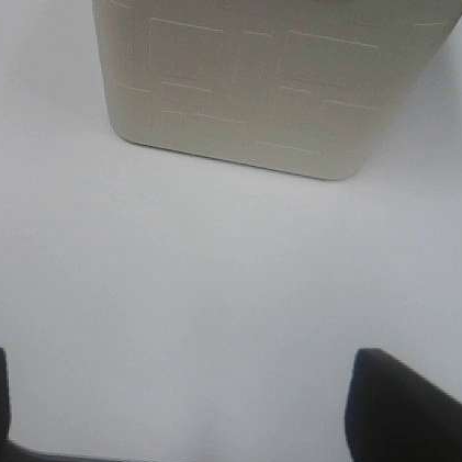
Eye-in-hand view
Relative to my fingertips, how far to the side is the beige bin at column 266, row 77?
right: 53 mm
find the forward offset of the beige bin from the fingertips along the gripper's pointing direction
219 mm
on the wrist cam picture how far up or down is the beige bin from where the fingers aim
up: 50 mm
